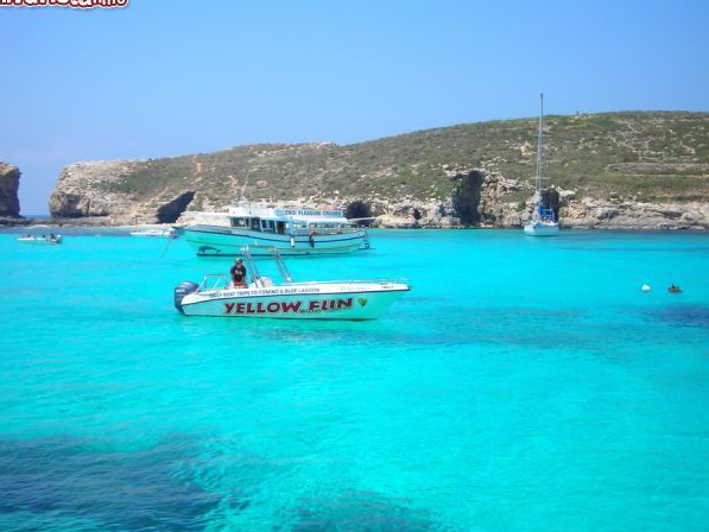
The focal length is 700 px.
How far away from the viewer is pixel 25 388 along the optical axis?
14023 millimetres

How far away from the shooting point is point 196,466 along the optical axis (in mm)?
9893

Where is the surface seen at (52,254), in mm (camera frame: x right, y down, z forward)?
(-22089, -823, 50999)

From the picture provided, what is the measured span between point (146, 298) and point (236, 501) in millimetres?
20343

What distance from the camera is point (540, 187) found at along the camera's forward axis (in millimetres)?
75722

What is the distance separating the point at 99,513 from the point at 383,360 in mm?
9390

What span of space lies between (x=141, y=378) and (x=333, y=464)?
21.7ft

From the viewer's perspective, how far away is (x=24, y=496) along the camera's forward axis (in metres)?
8.70

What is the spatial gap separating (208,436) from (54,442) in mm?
2355

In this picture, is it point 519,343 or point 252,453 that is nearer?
point 252,453

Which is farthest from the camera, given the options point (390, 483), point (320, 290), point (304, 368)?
point (320, 290)

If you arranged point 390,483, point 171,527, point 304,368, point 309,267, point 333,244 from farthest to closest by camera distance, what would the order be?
point 333,244 → point 309,267 → point 304,368 → point 390,483 → point 171,527

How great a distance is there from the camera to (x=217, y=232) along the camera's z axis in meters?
49.6

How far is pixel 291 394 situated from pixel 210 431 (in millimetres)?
2614

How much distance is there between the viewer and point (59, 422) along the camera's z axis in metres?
11.9

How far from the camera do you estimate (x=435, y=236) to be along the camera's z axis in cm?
6997

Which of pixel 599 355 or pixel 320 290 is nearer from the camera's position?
pixel 599 355

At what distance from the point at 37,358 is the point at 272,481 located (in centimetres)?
1009

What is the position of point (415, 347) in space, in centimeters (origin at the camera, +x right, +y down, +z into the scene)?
(158, 213, 1833)

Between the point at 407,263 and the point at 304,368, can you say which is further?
the point at 407,263

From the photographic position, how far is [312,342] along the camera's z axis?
1890 cm

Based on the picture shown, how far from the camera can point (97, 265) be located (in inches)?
1681

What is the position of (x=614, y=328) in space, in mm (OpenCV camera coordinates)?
(7836, 1880, 21221)
